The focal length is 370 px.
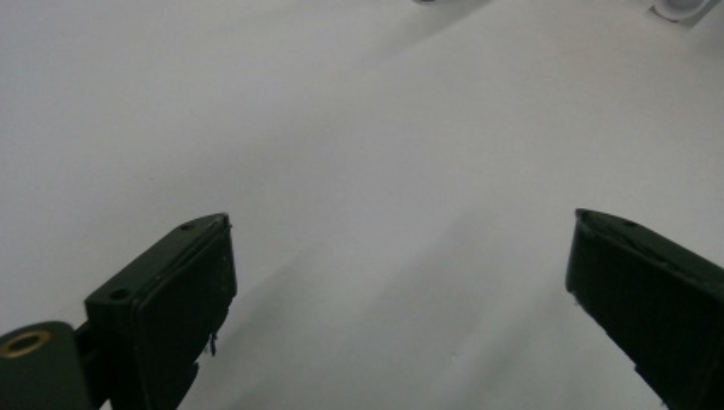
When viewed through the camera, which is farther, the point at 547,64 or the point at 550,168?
the point at 547,64

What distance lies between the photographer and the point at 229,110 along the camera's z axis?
6.21 inches

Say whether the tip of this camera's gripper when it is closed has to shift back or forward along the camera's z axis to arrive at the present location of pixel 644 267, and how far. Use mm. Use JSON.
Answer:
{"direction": "back", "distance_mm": 46}

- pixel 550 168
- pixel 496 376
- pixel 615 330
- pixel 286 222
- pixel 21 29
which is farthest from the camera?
pixel 21 29

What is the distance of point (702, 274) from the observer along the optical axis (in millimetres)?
61

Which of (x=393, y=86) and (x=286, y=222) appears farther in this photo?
(x=393, y=86)

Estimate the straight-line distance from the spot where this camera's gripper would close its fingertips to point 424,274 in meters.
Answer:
0.022

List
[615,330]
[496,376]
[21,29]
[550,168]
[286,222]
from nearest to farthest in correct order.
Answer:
[615,330] < [496,376] < [286,222] < [550,168] < [21,29]

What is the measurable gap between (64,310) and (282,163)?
8.3cm

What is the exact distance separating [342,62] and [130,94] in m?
0.095

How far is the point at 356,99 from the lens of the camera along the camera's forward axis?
16.5 cm

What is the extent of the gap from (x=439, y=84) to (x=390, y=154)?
0.050 meters

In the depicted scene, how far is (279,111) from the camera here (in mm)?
159

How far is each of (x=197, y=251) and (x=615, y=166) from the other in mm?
163

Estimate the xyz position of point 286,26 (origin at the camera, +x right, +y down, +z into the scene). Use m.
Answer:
(-0.040, -0.092, 0.190)

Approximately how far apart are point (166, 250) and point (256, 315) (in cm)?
4.9

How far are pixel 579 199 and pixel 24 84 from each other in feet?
0.775

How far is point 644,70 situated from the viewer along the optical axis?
18.9 centimetres

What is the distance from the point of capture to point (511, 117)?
166mm

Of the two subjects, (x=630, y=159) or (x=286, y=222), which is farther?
(x=630, y=159)

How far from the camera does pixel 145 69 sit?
168 millimetres

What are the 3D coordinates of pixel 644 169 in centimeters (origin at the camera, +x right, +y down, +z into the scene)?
(11.8, -1.5, 15.4)

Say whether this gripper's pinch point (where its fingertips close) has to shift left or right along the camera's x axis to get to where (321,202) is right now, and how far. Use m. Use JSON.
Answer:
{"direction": "left", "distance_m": 0.025}

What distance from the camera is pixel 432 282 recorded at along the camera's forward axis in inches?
4.84

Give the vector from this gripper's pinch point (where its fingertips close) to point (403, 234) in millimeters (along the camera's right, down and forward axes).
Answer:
(5, 3, 18)

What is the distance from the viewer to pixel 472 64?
18.4cm

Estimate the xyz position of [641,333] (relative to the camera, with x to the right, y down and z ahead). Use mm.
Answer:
(52, 24, 69)
